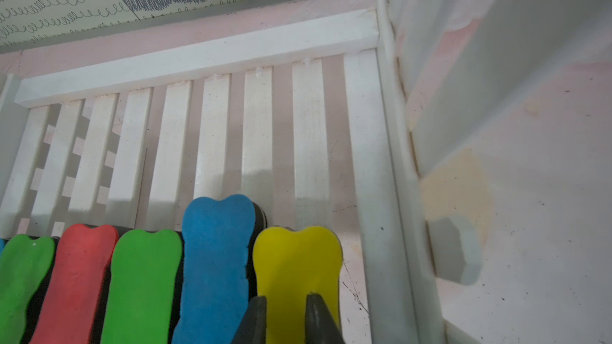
the blue eraser seen at (217, 259) relative offset (hand frame) = left 0.03 metres, up 0.00 metres, forward 0.02 metres
the yellow eraser seen at (296, 259) from gripper fingertips = 0.02 metres
